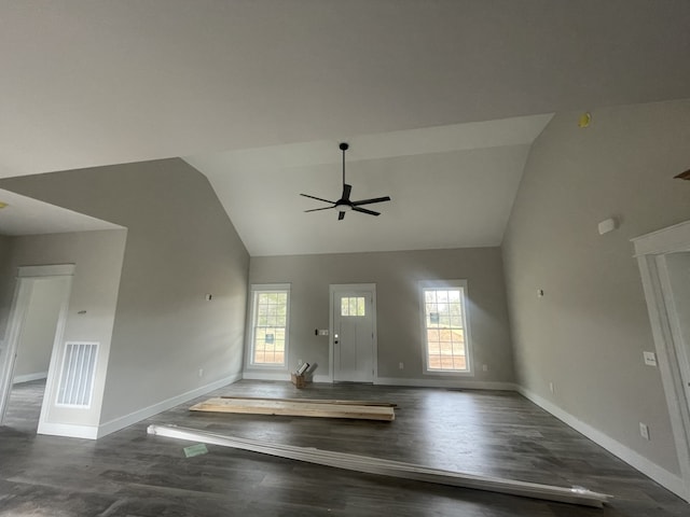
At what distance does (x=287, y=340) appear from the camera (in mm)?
6688

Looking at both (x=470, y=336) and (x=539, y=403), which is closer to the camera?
(x=539, y=403)

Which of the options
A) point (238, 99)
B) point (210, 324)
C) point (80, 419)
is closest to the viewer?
point (238, 99)

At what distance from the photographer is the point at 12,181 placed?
265 cm

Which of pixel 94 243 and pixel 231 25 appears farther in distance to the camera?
pixel 94 243

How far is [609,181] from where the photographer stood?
2930 millimetres

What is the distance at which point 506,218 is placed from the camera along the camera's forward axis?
18.5 ft

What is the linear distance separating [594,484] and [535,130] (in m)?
4.17

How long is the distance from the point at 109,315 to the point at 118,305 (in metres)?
0.15

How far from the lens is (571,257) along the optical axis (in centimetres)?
363

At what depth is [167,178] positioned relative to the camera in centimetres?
449

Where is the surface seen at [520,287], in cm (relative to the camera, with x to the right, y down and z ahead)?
(321, 52, 527)

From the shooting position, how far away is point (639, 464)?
2674mm

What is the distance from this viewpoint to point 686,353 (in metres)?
2.31

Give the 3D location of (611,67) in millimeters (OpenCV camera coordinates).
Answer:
(1169, -838, 1260)

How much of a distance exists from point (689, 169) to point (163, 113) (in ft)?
11.5

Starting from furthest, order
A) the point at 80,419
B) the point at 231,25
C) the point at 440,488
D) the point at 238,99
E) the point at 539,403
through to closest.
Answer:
1. the point at 539,403
2. the point at 80,419
3. the point at 440,488
4. the point at 238,99
5. the point at 231,25

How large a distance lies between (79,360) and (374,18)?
4798 mm

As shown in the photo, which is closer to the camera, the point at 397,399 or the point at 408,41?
the point at 408,41

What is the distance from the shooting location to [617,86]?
4.50 ft

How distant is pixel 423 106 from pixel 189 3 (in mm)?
1119

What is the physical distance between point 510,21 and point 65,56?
1817mm

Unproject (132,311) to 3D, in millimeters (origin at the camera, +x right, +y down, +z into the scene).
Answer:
(-2848, 714, 3846)
